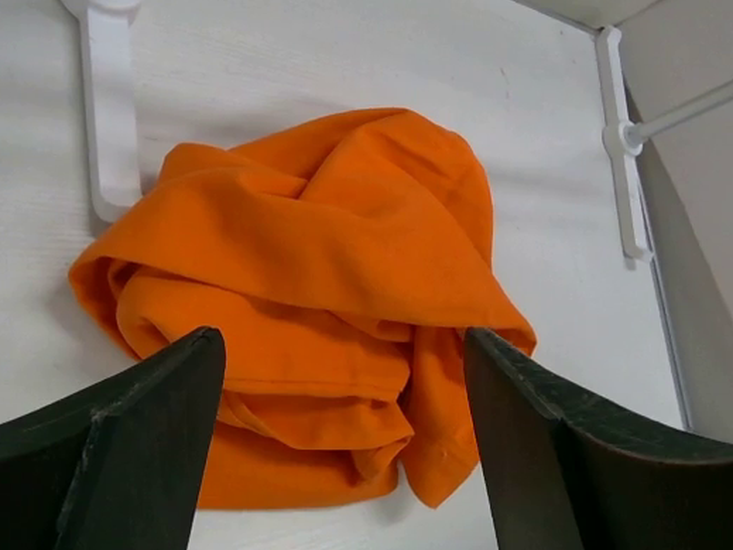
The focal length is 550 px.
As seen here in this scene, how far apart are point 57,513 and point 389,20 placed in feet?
2.02

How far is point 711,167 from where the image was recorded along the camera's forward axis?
2.652ft

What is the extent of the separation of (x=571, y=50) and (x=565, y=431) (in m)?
0.85

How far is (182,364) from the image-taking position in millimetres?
115

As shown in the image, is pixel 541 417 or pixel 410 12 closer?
pixel 541 417

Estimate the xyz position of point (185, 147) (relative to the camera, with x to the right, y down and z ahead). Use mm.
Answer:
(-124, -87, 377)

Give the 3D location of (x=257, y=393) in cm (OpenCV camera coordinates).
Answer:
(-7.4, 8.1, 37.5)

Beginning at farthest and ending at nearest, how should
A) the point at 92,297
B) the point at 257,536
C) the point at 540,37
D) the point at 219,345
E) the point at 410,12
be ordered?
the point at 540,37 → the point at 410,12 → the point at 257,536 → the point at 92,297 → the point at 219,345

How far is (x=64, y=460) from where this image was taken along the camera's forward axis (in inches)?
2.74

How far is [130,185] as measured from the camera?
38.7 cm

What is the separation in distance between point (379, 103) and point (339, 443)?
0.34 m

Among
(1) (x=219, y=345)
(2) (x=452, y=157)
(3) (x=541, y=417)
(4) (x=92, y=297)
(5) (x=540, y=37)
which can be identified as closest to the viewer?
(3) (x=541, y=417)

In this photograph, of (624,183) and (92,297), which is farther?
(624,183)

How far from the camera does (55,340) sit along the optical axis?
13.89 inches

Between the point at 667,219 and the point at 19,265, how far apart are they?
865mm

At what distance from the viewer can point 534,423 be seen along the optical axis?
0.09m

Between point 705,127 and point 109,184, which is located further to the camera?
point 705,127

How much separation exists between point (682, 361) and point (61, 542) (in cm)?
94.1

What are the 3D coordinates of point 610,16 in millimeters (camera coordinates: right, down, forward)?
(382, -404, 859)

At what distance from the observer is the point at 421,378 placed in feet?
1.45

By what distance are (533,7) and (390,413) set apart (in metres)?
0.63

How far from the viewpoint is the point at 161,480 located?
4.05 inches

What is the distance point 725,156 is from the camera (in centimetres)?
79.5
